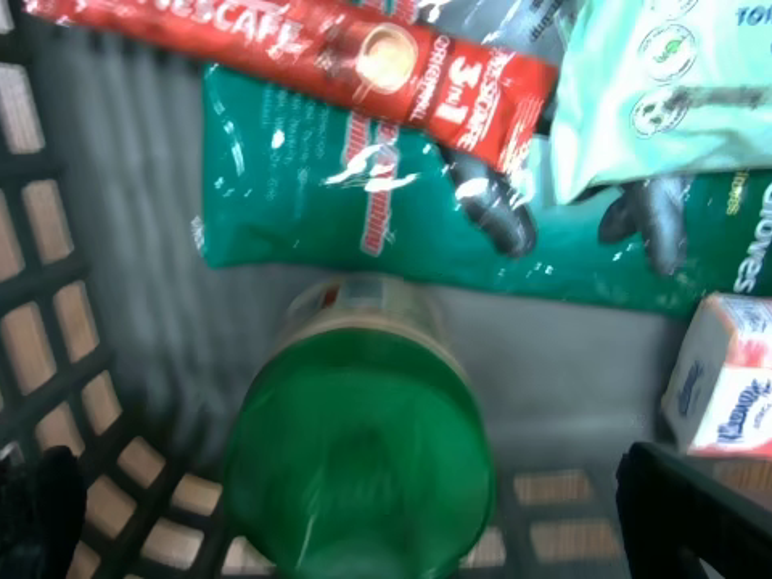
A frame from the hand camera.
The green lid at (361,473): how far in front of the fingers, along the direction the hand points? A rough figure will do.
2 centimetres
